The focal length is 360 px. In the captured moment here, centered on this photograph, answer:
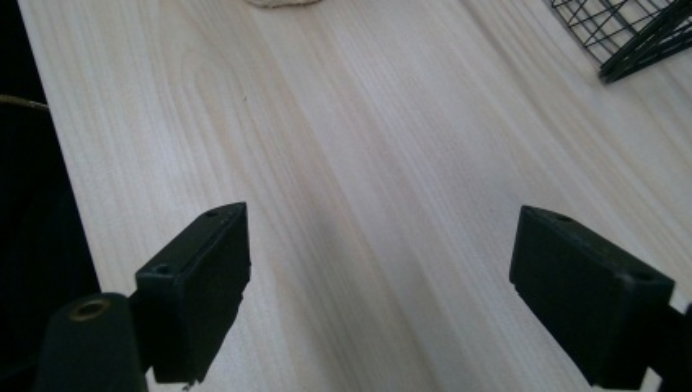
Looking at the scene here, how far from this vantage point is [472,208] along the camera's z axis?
152mm

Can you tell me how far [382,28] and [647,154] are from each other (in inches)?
5.29

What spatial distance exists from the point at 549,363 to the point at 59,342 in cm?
15.2

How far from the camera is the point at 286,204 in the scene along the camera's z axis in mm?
154

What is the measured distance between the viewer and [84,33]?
0.180 m

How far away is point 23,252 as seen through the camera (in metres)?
0.239

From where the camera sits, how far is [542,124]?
162mm

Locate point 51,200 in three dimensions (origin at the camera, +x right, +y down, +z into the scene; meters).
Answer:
(-0.212, 0.003, 0.254)

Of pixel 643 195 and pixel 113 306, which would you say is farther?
pixel 643 195

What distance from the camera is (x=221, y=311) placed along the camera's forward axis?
3.08 inches

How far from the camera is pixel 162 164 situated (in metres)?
0.161

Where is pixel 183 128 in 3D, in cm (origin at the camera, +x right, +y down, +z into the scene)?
(-7.6, -3.1, 16.5)

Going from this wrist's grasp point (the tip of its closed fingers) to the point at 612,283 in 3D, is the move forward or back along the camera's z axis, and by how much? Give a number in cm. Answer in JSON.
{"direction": "back", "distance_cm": 4.7}

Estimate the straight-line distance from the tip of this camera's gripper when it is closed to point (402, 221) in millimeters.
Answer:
42

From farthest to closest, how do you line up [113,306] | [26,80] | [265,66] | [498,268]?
[26,80] > [265,66] > [498,268] > [113,306]

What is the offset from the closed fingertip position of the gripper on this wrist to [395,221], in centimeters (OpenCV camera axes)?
(1.3, 0.4, 3.9)

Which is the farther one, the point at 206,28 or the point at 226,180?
the point at 206,28

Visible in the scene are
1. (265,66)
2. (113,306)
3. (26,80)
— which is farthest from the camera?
(26,80)

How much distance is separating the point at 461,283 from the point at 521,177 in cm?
5.4

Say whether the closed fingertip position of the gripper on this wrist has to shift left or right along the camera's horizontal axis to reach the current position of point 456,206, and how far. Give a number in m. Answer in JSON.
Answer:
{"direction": "right", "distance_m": 0.039}

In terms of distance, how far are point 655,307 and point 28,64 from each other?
16.59 inches

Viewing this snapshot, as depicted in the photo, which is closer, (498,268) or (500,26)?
(498,268)

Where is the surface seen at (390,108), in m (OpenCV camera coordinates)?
(0.021, -0.041, 0.166)

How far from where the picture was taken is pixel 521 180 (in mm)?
155

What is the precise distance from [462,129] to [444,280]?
6.8 centimetres

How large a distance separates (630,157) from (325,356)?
0.516ft

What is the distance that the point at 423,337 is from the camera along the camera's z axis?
13.9 centimetres
